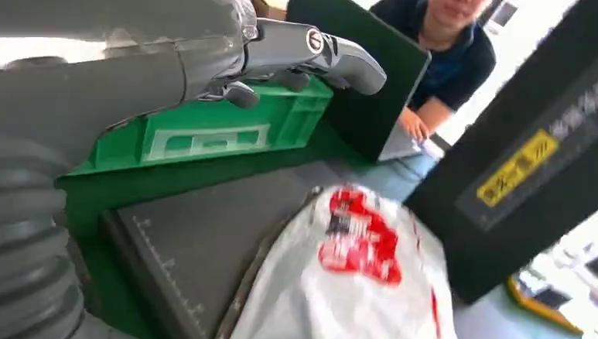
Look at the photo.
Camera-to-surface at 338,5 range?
659 mm.

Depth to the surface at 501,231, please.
382 mm.

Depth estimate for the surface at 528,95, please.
345 mm.

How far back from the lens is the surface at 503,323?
392 mm.

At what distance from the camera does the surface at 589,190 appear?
323 mm.

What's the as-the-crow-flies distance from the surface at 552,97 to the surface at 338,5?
451 mm.

